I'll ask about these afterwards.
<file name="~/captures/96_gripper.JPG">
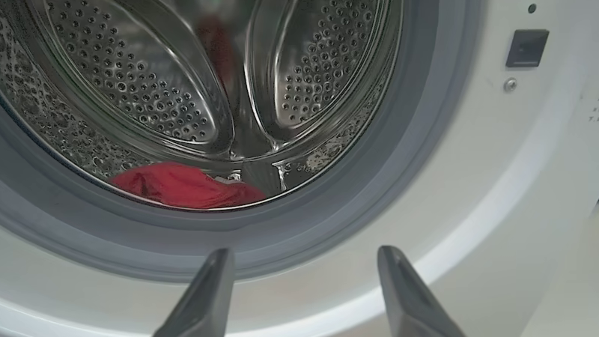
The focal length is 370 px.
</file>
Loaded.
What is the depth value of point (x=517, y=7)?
7.5 inches
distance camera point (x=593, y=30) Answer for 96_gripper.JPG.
7.6 inches
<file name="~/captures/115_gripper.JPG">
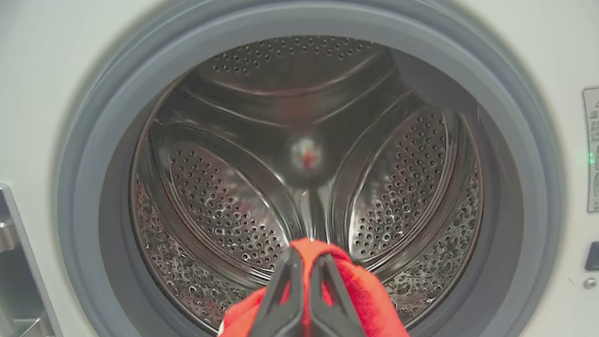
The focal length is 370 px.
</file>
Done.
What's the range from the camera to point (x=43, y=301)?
8.4 inches
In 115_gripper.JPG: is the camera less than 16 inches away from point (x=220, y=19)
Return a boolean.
True
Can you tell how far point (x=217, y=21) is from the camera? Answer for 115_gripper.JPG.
7.2 inches
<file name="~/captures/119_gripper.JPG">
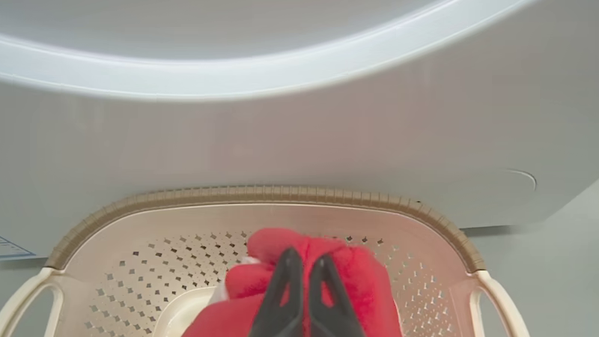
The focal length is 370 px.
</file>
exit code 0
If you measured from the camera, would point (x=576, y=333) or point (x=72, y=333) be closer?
Point (x=72, y=333)
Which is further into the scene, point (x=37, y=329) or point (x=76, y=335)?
Point (x=37, y=329)
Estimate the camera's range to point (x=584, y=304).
11.5 inches
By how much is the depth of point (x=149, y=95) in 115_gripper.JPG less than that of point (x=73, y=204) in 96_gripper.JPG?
1.8 inches
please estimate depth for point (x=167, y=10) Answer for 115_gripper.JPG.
7.2 inches
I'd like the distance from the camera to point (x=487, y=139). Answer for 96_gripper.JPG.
8.7 inches
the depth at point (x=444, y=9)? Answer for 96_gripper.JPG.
7.4 inches
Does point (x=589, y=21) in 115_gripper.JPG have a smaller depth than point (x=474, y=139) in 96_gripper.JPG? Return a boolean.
True
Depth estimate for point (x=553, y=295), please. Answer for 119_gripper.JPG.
11.4 inches
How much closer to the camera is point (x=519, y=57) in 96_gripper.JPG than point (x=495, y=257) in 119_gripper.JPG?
3.7 inches
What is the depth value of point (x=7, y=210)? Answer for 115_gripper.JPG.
7.8 inches
